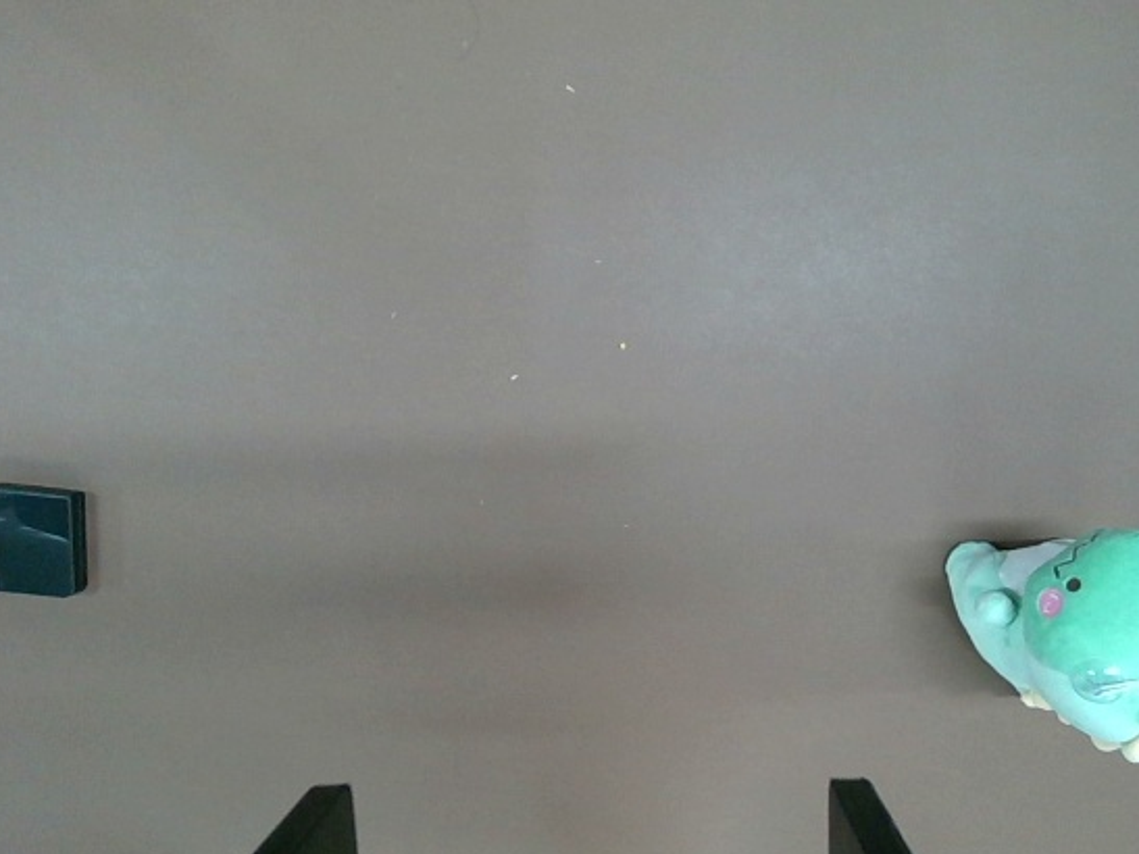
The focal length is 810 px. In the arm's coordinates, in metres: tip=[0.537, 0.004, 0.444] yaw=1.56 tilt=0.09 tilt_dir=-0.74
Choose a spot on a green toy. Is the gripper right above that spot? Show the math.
Green toy: at (1102, 625)
Spot straight below the gripper: (660, 475)
Gap right in the image ≈ 0.249 m
Gap up in the image ≈ -0.061 m
Image right, in the arm's axes = (cos(yaw), sin(yaw)) = (cos(1.56), sin(1.56)) = (0.011, 1.000)
Image up, in the arm's axes = (-sin(yaw), cos(yaw)) = (-1.000, 0.011)
Move = gap right × image right + gap up × image up = 0.249 × (0.011, 1.000) + (-0.061) × (-1.000, 0.011) = (0.064, 0.248) m
Goal = tip + move = (0.537, 0.004) + (0.064, 0.248) = (0.601, 0.252) m
Distance to move = √(0.064² + 0.248²) = 0.256 m
Lined up (within 0.02 m)? 0.256 ≥ 0.02, so no
